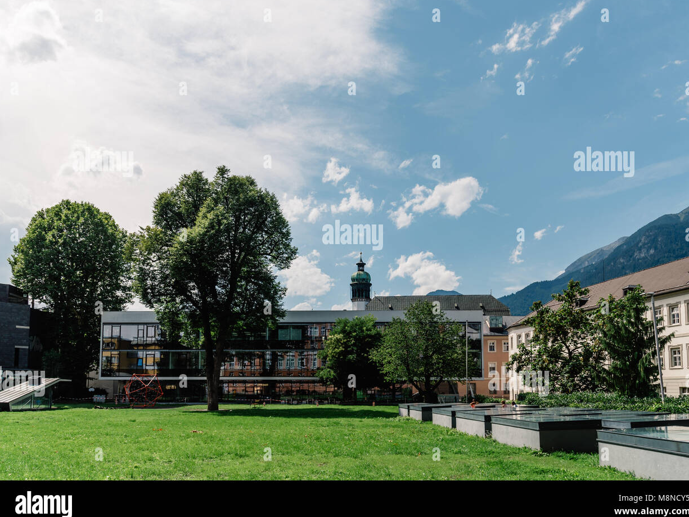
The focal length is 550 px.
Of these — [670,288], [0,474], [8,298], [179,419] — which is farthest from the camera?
[8,298]

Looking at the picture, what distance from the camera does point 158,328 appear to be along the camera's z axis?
221 feet

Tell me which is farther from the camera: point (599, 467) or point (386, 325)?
point (386, 325)

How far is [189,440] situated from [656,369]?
29431mm

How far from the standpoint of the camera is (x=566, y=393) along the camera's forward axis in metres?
39.1

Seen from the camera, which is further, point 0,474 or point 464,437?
point 464,437

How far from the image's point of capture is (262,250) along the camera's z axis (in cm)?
4320

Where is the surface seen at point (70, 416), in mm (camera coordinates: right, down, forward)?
(-15816, 9098, 31989)

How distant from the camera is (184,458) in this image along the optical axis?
1382cm

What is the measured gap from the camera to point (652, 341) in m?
34.3

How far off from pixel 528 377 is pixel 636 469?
55209 millimetres

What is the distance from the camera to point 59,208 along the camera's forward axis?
60717 millimetres

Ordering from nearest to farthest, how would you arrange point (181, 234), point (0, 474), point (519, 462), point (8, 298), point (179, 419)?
point (0, 474) → point (519, 462) → point (179, 419) → point (181, 234) → point (8, 298)

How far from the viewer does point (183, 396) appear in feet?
211

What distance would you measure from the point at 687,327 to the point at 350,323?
3119 centimetres

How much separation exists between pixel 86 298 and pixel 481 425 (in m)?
51.7

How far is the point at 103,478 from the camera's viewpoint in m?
11.1

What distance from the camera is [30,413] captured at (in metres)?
35.2

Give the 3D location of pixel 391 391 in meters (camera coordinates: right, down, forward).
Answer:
(5.18, 14.79, 60.92)

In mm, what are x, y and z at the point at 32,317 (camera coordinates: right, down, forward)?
(-35394, 6640, 62937)

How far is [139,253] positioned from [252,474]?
3326cm

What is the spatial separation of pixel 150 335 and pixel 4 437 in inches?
1976

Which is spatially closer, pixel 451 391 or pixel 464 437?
pixel 464 437
